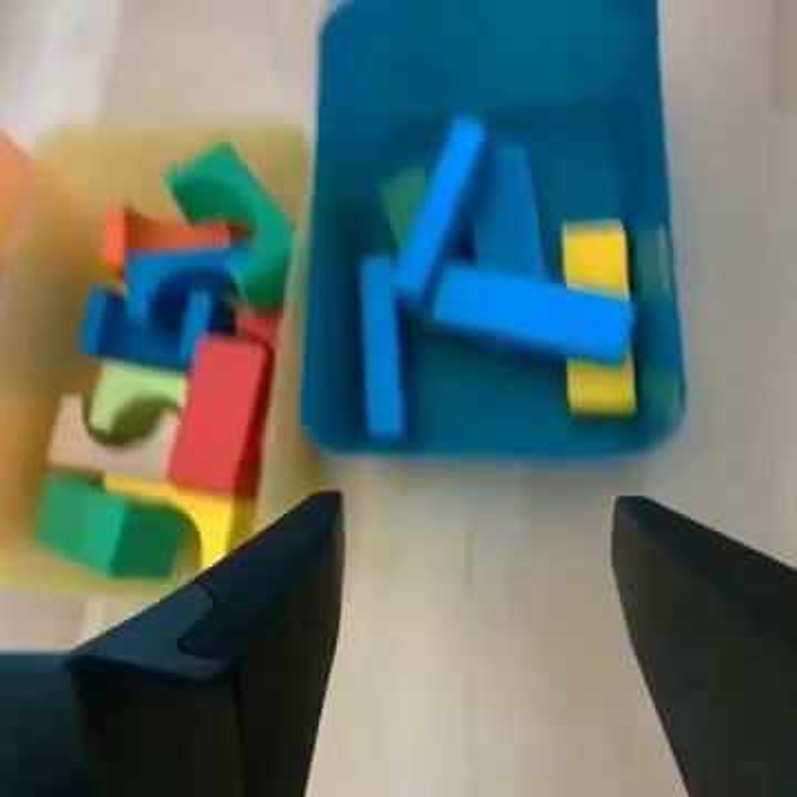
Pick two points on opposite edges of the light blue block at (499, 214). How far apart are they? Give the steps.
True size ~ 2.7 cm
Endpoints: (471, 218), (537, 209)
Size in the image = sqrt((537 - 471)**2 + (218 - 209)**2) = 67 px
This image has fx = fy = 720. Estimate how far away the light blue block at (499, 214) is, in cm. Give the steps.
Depth = focal length * true size / size in the image = 720 * 2.7 / 67 = 29.0 cm
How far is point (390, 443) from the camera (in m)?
0.29
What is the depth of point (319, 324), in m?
0.26
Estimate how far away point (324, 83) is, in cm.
27.8
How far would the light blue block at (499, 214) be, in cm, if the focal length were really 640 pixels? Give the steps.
Depth = focal length * true size / size in the image = 640 * 2.7 / 67 = 25.8 cm
